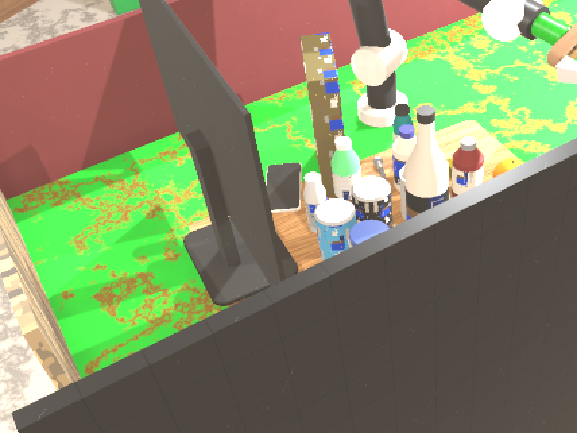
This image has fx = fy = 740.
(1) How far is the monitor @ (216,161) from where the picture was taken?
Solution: 1.23 m
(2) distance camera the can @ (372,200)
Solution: 1.33 m
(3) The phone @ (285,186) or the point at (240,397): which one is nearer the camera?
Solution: The point at (240,397)
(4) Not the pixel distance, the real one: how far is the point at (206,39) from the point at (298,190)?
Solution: 0.42 m
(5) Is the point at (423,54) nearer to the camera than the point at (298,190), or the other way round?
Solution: The point at (298,190)
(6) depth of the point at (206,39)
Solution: 1.69 m
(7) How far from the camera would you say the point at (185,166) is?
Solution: 1.67 m
